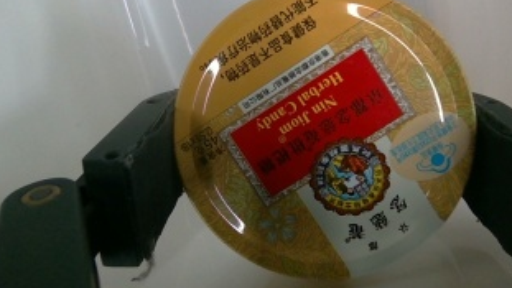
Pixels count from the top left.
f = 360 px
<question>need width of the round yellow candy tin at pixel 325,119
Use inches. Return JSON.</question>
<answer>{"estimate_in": 2.6}</answer>
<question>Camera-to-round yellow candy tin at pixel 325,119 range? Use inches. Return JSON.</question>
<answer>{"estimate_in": 3.1}</answer>
